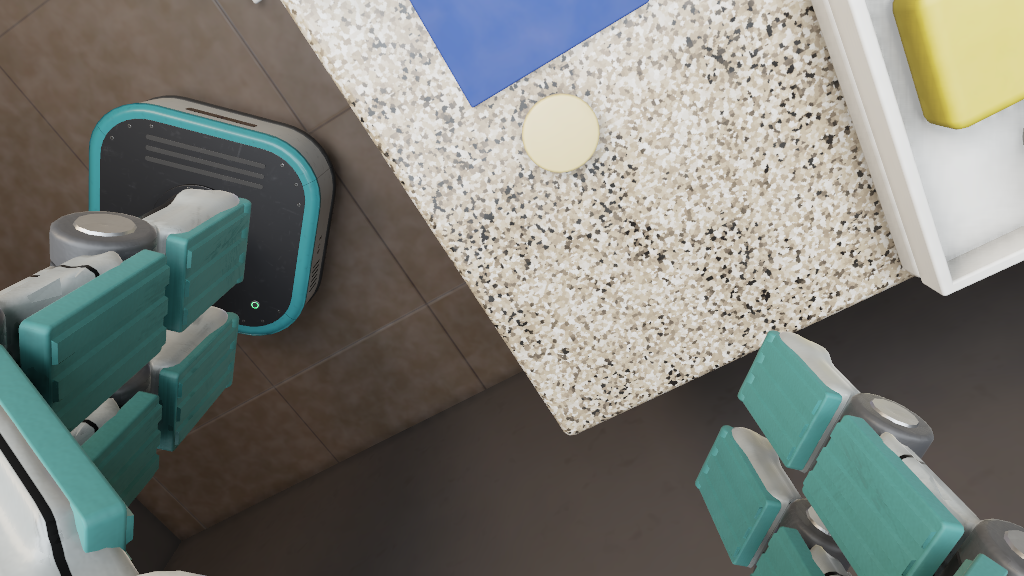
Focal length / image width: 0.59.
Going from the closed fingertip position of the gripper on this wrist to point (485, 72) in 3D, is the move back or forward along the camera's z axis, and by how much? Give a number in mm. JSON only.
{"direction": "forward", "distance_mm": 406}

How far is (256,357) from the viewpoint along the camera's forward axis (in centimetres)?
165.3

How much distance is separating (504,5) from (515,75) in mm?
58

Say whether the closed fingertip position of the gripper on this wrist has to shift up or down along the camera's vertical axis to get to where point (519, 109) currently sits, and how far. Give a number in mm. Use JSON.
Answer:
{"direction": "up", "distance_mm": 182}

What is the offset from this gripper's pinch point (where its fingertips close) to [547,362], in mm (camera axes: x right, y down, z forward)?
(43, 66, 530)

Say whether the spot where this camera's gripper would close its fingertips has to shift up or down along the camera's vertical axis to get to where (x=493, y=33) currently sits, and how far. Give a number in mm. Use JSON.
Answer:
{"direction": "up", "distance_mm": 240}

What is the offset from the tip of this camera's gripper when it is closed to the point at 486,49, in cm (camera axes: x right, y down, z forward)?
(-1.9, -22.8, 39.8)

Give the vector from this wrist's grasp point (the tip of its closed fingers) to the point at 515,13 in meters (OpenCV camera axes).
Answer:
(0.007, -0.255, 0.387)

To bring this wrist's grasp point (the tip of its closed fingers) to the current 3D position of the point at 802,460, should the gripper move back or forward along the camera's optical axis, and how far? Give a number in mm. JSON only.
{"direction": "back", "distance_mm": 21}

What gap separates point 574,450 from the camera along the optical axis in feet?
4.196

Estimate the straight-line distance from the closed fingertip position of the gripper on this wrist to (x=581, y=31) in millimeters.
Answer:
466

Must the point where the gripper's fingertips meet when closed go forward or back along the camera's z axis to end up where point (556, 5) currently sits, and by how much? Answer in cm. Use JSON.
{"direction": "forward", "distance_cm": 38.5}

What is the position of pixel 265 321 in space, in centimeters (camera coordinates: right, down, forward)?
(-55.6, 7.6, 138.9)

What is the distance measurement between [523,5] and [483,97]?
0.084 meters

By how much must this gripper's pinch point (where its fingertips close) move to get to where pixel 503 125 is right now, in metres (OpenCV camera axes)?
(-0.004, -0.168, 0.428)

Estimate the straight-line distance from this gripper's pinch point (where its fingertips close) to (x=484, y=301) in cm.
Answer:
50.2

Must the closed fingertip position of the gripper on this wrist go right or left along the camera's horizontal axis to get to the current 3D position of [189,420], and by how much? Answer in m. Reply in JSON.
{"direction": "left", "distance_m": 0.063}

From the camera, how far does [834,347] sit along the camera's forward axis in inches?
44.68

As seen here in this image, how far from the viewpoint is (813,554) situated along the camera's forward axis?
119 mm

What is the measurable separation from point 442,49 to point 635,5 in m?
0.172
